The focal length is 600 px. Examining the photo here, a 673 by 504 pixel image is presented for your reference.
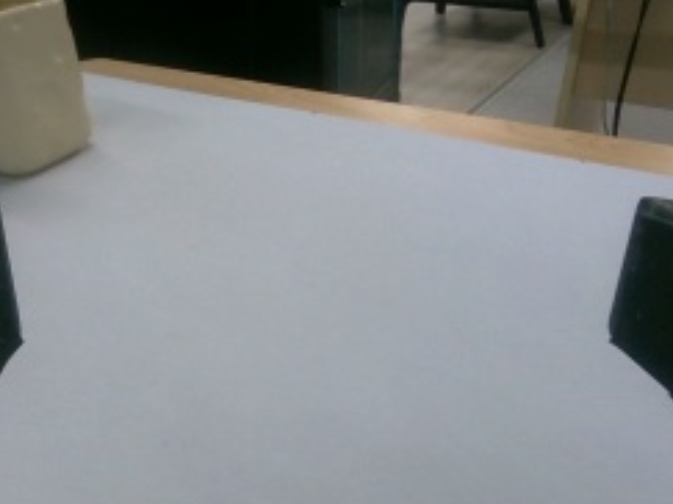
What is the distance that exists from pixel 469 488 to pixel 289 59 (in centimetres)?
152.6

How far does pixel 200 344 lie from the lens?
0.840 feet

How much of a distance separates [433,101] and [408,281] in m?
2.38

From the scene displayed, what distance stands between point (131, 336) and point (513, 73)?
2841 mm

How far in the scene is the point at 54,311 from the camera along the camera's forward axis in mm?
275

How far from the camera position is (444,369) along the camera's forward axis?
0.799 ft

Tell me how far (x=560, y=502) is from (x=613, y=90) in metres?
1.49

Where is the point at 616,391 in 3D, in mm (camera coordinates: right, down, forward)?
(101, 51, 233)

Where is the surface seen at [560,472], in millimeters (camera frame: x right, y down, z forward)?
(71, 71, 204)

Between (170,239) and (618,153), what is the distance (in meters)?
0.33

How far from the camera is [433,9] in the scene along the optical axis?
4053 millimetres

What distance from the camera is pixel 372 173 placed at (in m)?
0.39

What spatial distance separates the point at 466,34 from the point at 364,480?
141.28 inches

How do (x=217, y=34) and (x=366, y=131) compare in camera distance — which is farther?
(x=217, y=34)

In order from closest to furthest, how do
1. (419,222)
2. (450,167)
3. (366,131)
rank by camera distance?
(419,222), (450,167), (366,131)

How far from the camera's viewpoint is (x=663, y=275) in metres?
0.09

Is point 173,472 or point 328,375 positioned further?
point 328,375

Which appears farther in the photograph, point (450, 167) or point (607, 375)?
point (450, 167)

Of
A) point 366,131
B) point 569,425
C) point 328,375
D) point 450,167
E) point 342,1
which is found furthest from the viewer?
point 342,1

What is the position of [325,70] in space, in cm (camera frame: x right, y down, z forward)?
(-3.4, -50.9, 168.0)

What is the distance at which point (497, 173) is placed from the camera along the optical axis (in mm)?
389

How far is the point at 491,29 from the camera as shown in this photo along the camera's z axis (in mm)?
3564

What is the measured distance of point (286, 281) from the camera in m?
0.29
